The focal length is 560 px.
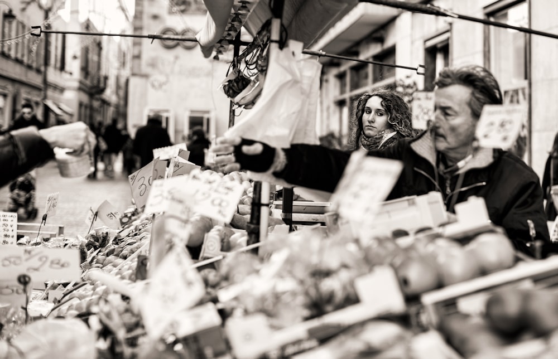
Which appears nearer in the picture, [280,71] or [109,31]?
[280,71]

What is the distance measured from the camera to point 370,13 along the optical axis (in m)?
11.1

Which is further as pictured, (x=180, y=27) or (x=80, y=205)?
(x=180, y=27)

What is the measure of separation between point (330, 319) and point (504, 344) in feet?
1.32

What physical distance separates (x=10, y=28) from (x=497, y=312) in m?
22.5

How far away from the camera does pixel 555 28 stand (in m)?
6.46

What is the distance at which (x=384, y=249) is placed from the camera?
1.50 metres

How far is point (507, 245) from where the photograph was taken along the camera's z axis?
1516 millimetres

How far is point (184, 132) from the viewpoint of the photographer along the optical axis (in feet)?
69.3

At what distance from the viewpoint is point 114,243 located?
12.9 feet

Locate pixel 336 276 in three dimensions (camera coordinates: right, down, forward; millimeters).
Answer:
(147, 247, 1422)

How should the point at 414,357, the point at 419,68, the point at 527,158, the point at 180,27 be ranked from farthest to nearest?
1. the point at 180,27
2. the point at 527,158
3. the point at 419,68
4. the point at 414,357

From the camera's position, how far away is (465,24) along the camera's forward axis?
27.2 ft

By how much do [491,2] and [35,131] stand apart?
7016 mm

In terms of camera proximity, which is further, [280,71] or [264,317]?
[280,71]

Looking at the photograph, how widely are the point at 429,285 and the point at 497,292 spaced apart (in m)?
0.16

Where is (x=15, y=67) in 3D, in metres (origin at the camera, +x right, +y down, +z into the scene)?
(-10.31, -4.38, 21.88)

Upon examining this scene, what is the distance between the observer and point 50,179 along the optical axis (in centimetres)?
1425

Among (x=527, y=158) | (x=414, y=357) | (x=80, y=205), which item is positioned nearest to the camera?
(x=414, y=357)

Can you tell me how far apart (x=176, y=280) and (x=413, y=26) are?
9777 millimetres

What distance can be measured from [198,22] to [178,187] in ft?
66.4

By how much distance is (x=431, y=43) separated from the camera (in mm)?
9586

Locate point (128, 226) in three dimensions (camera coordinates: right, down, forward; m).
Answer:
(-1.26, 0.39, 4.65)
